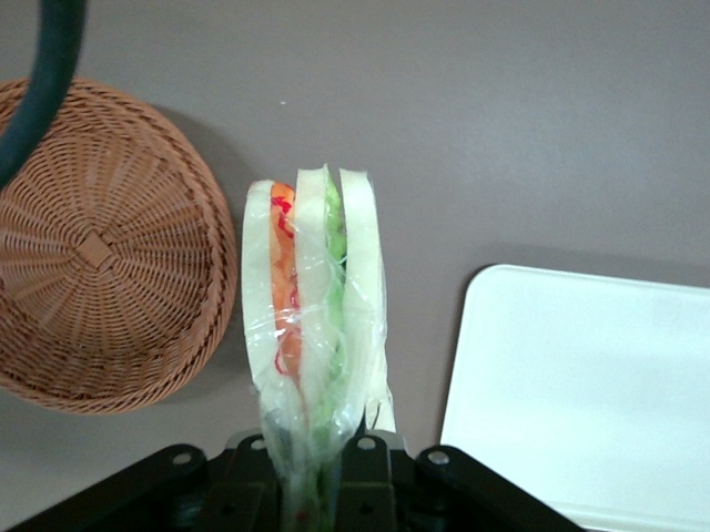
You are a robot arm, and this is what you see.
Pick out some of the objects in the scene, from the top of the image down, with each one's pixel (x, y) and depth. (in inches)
brown wicker basket: [118, 265], 15.9 in
white plastic tray: [590, 395], 16.8 in

